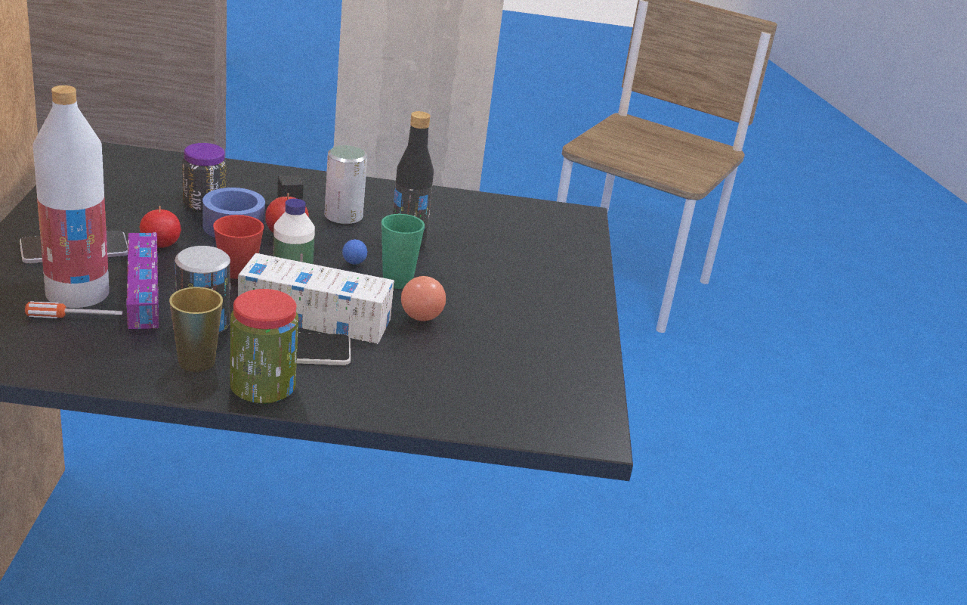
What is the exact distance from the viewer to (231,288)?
1730mm

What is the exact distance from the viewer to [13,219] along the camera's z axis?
1.832 metres

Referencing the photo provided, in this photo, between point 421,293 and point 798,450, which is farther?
point 798,450

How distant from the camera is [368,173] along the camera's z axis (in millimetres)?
3689

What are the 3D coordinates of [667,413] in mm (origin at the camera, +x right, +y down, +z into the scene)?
(484, 291, 3010)

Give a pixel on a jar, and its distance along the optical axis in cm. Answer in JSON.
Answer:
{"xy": [264, 345], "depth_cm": 143.9}

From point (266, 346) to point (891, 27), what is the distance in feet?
13.826

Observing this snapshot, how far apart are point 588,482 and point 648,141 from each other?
1168 millimetres

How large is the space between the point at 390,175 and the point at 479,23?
57.6cm

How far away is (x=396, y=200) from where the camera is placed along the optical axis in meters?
1.862

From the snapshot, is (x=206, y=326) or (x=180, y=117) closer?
(x=206, y=326)

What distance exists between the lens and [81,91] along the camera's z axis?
12.313 ft

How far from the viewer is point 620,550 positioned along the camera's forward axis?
8.299 feet

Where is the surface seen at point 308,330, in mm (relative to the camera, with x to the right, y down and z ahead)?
(-253, 41, 1654)

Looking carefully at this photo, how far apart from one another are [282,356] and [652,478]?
1506 millimetres

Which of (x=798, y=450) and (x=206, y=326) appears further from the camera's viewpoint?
(x=798, y=450)

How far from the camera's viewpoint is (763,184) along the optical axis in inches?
174.26

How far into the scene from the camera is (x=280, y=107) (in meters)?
4.519

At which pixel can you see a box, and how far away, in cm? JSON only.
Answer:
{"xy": [142, 281], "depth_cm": 163.6}
